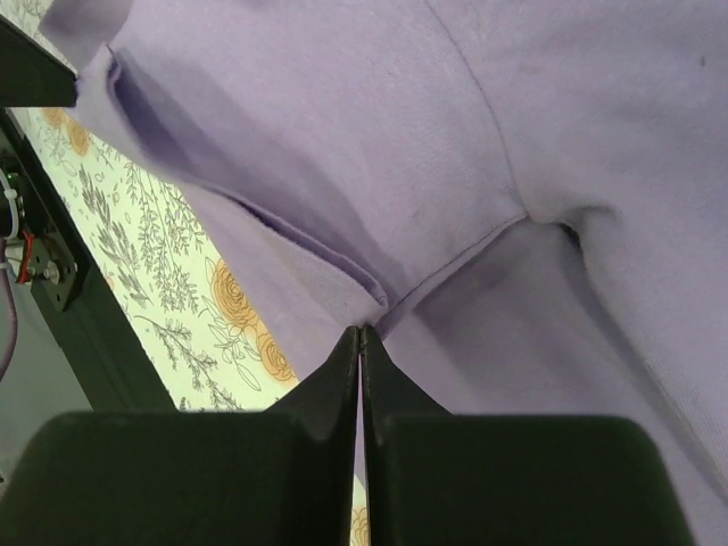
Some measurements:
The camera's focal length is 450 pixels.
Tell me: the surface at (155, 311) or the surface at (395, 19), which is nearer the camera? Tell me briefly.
the surface at (395, 19)
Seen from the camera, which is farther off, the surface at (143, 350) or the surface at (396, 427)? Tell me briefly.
The surface at (143, 350) is further.
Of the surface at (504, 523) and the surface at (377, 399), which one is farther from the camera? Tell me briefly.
The more distant is the surface at (377, 399).
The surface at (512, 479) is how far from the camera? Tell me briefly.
Maybe 0.031 meters.
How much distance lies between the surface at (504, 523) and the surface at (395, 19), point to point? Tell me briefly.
Straight line: 0.157 meters.
